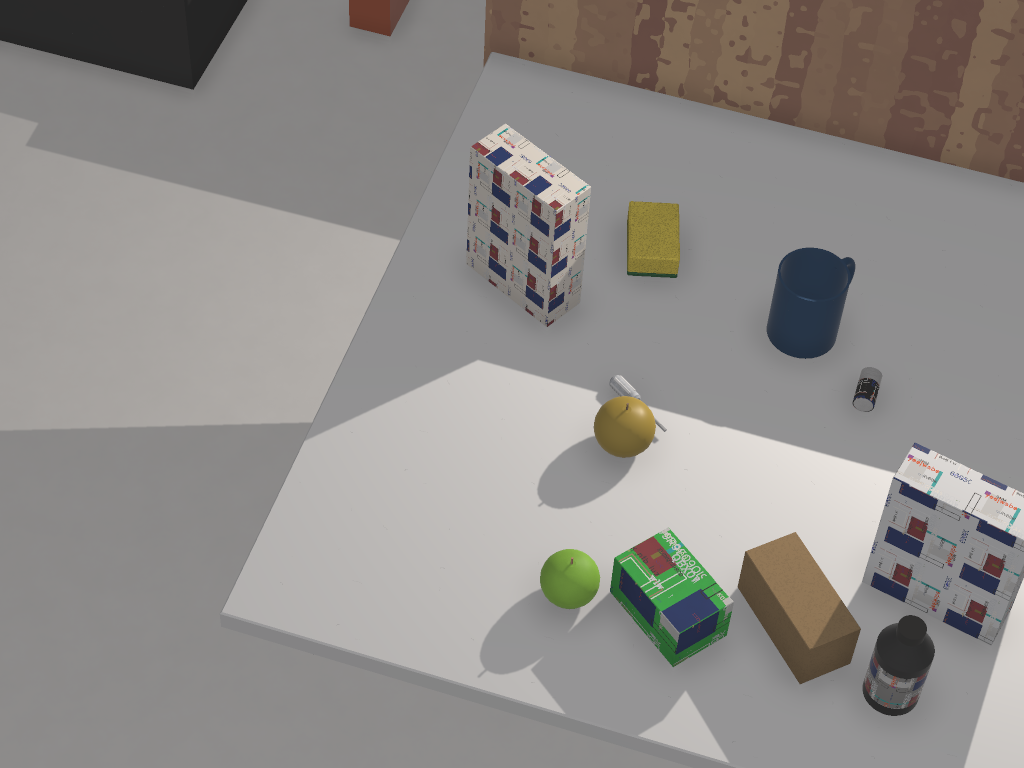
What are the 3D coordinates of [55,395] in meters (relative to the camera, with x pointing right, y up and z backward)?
(-0.766, -0.019, -3.592)

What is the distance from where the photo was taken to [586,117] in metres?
2.853

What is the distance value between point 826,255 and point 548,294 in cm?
33.8

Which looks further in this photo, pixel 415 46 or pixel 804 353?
pixel 415 46

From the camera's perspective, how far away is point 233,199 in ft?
12.767

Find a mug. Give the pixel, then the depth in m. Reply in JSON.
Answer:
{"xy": [808, 302], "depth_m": 2.525}

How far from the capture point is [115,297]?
373.3cm

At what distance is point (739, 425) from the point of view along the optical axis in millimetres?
2535

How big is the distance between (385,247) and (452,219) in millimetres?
1116

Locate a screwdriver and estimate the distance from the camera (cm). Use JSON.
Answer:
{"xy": [627, 391], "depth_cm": 253.8}

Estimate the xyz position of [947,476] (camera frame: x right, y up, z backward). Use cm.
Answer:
(45.8, -9.7, -225.2)

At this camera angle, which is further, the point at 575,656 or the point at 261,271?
the point at 261,271

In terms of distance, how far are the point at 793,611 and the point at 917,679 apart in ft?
0.485

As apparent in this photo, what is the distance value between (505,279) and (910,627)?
0.702 m

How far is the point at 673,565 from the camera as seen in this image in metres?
2.323

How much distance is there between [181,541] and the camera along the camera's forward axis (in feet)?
11.210

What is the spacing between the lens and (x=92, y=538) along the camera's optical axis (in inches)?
134.40

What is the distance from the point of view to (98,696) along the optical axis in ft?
10.610

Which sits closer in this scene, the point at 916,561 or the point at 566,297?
the point at 916,561
